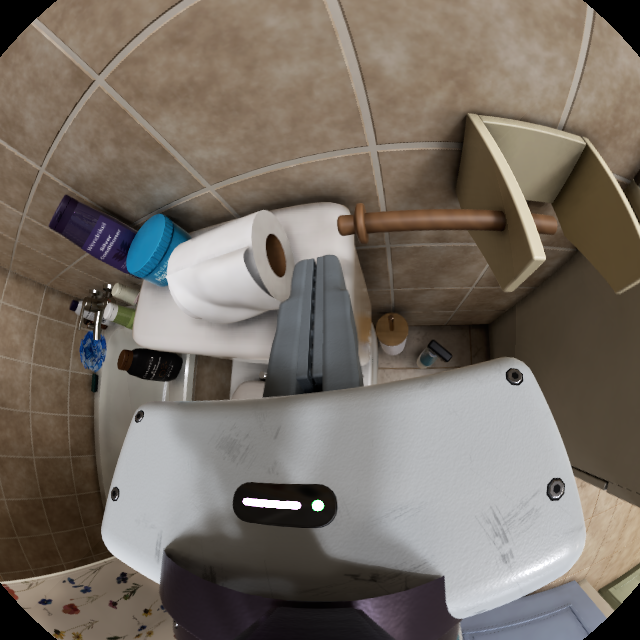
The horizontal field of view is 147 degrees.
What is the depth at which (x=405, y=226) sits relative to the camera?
0.153 m

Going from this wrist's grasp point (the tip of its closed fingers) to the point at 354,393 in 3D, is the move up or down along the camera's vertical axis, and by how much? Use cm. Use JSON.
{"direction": "down", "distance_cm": 5.1}

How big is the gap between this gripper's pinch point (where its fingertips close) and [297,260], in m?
0.122

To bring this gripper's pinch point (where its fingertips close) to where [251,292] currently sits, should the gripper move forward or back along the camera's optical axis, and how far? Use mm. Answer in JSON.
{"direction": "forward", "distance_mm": 39}

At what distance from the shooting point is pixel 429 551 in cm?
2.3

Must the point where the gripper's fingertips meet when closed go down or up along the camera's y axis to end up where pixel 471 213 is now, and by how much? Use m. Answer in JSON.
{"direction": "up", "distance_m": 0.036}

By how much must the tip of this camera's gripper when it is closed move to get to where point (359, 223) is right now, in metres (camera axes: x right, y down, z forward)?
(0.025, -0.027, 0.011)

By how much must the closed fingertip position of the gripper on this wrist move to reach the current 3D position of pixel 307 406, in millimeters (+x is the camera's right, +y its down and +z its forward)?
(-3, 53, -94)

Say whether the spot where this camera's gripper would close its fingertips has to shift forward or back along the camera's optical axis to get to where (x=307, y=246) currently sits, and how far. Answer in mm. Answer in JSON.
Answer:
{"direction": "forward", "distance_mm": 118}

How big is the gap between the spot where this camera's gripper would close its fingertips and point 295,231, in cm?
14.6

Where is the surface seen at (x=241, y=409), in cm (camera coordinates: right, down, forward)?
(-1.7, 2.0, 5.1)

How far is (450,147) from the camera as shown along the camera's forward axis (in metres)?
0.182

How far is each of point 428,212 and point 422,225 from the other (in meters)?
0.010

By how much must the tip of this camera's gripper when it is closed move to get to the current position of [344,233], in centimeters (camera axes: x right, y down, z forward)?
(1.7, -2.5, 2.6)

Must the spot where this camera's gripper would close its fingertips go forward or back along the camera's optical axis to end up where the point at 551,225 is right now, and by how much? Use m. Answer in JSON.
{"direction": "back", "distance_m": 0.026}

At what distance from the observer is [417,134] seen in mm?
176

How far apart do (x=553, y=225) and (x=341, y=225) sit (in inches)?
6.37

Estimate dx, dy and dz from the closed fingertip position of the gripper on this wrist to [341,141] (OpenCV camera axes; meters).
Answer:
(0.020, -0.136, 0.056)

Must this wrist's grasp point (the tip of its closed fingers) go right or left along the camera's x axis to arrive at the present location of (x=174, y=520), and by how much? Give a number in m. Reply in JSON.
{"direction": "left", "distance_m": 0.030}
